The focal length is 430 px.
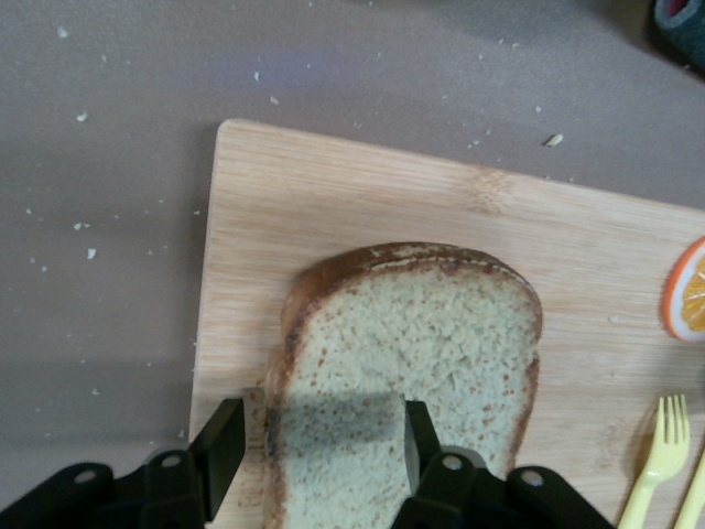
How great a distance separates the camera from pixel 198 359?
15.8 centimetres

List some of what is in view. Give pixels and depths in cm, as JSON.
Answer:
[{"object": "wooden cutting board", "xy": [332, 187], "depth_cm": 15.1}]

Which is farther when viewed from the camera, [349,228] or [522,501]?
[349,228]

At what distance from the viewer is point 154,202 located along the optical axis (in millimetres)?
147

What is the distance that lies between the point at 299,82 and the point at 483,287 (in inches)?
3.81

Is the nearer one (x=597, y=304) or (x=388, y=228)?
(x=388, y=228)

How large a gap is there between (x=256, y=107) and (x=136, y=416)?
129 millimetres

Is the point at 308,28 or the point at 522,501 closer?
the point at 522,501

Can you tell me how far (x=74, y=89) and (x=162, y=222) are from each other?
0.156 ft

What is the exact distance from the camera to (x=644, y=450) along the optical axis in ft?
0.766

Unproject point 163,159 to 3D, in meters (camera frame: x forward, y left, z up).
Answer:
(0.144, 0.065, 0.036)

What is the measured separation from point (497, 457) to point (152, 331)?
150 mm

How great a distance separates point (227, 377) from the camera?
0.532ft

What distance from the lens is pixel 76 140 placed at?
0.445 ft

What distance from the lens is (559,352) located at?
19.7cm

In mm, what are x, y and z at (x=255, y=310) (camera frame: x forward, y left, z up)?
(157, 37, -16)

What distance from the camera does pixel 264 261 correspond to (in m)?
0.153

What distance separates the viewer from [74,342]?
0.155 meters
